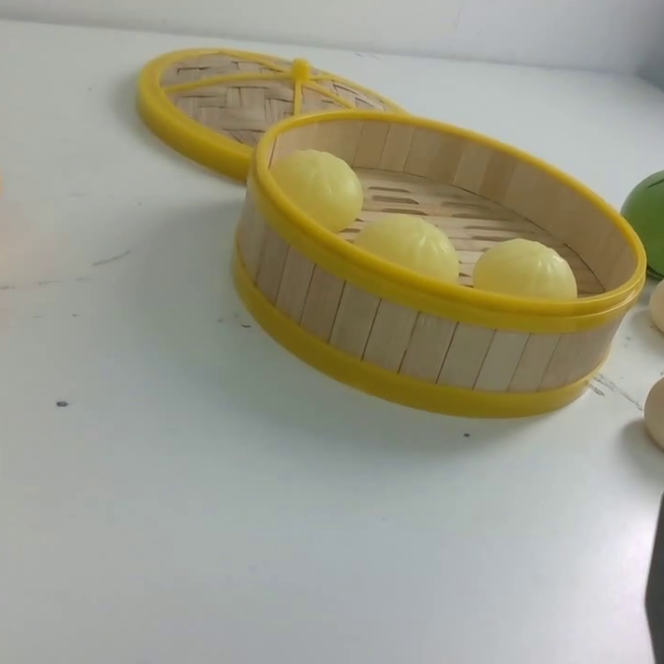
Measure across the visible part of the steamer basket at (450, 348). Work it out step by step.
True size ~ 19.9 cm
Edges: (244, 204), (617, 328)
Size in the image = sqrt((617 - 244)**2 + (328 - 204)**2) = 393 px
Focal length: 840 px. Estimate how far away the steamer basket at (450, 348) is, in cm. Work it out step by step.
Depth = focal length * true size / size in the image = 840 * 19.9 / 393 = 42.5 cm
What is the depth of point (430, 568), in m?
0.323
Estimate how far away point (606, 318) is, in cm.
41.6
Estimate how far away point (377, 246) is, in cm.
41.0
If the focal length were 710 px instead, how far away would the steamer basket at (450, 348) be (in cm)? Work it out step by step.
Depth = focal length * true size / size in the image = 710 * 19.9 / 393 = 36.0 cm
